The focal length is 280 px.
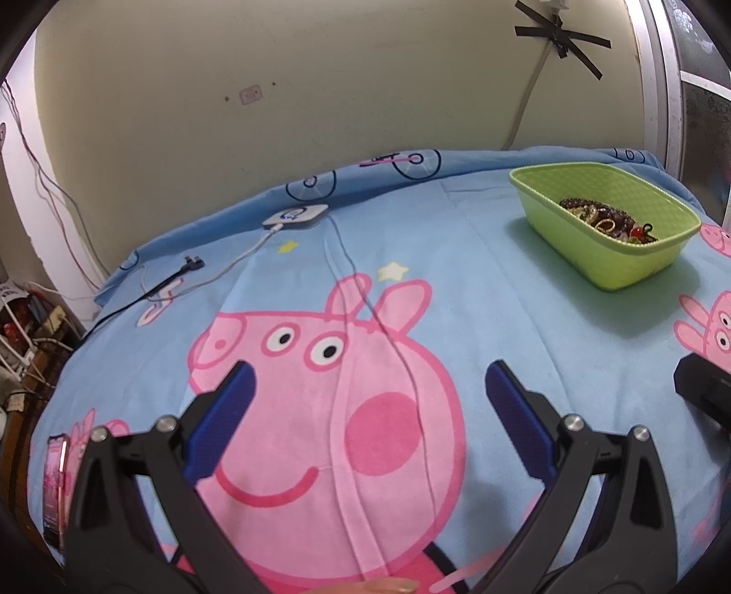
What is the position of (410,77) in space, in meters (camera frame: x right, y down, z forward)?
(0.057, -0.295, 0.306)

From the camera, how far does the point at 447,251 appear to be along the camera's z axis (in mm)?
244

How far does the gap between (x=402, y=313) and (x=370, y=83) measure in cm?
32.2

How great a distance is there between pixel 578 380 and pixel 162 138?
58.8cm

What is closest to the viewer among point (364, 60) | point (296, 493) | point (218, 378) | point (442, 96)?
point (296, 493)

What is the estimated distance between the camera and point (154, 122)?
302 millimetres

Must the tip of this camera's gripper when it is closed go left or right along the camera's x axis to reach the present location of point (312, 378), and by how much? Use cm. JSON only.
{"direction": "left", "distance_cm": 3.6}

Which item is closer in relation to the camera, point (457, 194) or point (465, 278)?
point (465, 278)

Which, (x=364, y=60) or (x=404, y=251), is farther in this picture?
(x=364, y=60)

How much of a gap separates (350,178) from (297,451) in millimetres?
342

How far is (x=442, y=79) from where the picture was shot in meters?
0.306

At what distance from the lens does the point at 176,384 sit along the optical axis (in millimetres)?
189

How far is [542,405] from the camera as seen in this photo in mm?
74

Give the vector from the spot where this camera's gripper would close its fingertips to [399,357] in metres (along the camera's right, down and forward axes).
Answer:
(0.018, 0.006, 0.040)

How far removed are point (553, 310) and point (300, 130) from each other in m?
0.381

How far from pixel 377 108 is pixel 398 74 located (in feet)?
0.199

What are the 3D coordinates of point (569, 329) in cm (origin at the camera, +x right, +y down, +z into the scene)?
(13.0, 2.5, 14.8)

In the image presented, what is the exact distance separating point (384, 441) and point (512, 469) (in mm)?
67

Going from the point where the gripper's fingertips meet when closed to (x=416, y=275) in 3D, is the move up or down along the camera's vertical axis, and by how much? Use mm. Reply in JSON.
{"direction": "up", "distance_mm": 47}

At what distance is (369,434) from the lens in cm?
13.5

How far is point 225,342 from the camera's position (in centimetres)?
21.6

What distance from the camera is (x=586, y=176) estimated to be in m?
0.239

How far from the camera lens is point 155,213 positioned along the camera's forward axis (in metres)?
0.404

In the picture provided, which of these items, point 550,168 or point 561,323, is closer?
point 561,323

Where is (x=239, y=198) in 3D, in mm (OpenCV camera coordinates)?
(-212, -150, 408)

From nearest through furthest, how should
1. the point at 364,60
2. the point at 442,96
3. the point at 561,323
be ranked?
the point at 561,323
the point at 364,60
the point at 442,96

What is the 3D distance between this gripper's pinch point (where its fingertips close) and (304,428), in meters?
0.059
